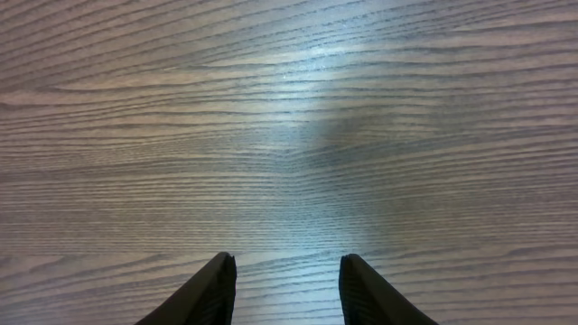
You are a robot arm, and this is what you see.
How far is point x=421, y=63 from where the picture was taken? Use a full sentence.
Point x=421, y=63 lies at roughly 0.203 metres from the camera.
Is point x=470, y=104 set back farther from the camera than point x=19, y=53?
No.
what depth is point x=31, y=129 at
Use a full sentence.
As far as I can tell, point x=31, y=129 is 0.265 metres from the camera.
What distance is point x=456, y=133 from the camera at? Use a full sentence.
Point x=456, y=133 is at a depth of 0.211 metres.
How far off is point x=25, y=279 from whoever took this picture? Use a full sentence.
From the viewpoint of this photo, point x=25, y=279 is 0.314 metres away.
